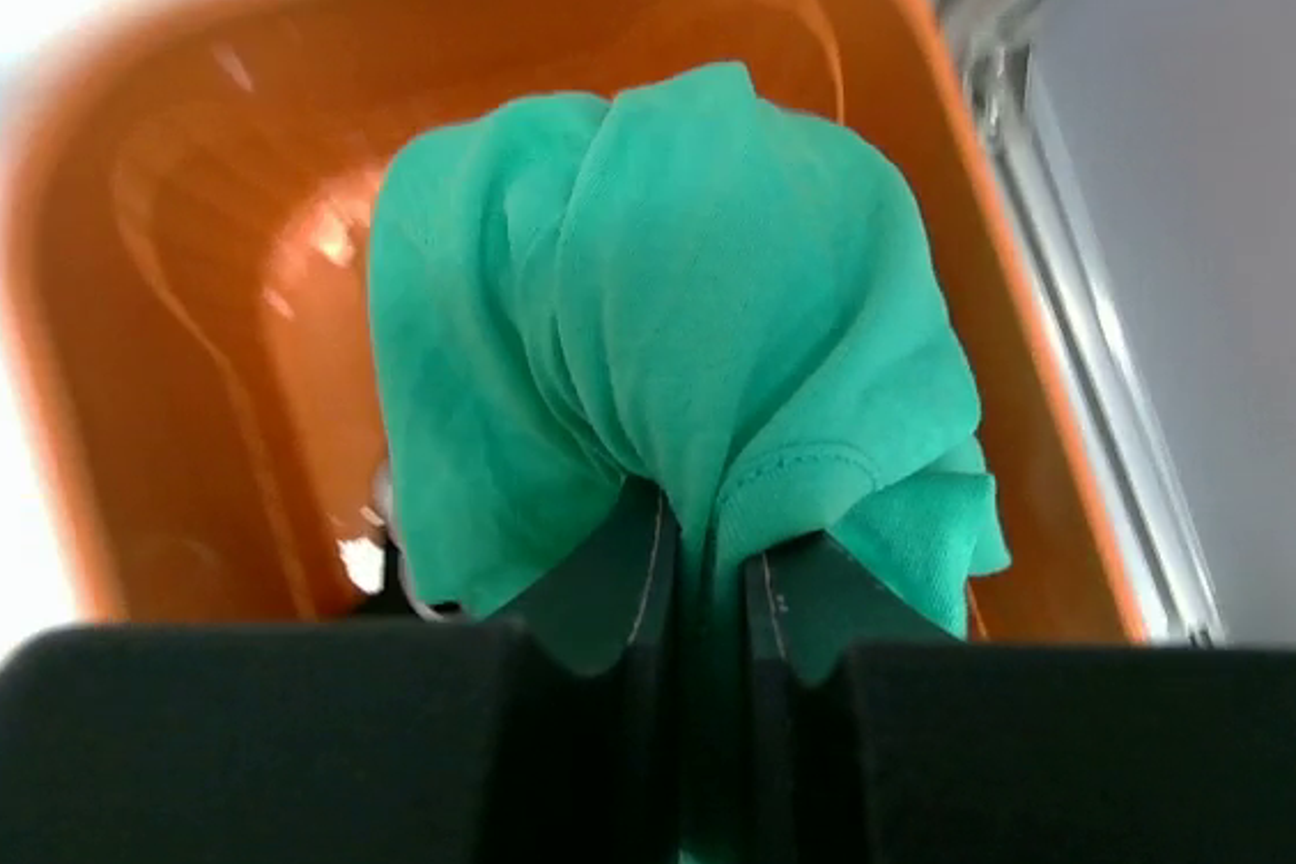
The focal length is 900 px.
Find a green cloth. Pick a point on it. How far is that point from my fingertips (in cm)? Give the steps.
Where the fingertips would meet: pixel (713, 464), depth ≈ 14.9 cm
Green cloth: pixel (665, 283), depth ≈ 12.0 cm
Forward = object depth − fingertip depth = 12.0 − 14.9 = -2.9 cm
Right of the fingertips ≈ -0.6 cm
Down from the fingertips ≈ -2.8 cm
Straight-line distance = √(forward² + right² + down²) = √((-2.9)² + (-0.6)² + (-2.8)²) = 4.1 cm
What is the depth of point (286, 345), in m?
0.38
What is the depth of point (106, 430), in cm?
24.9
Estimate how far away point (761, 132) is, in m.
0.13
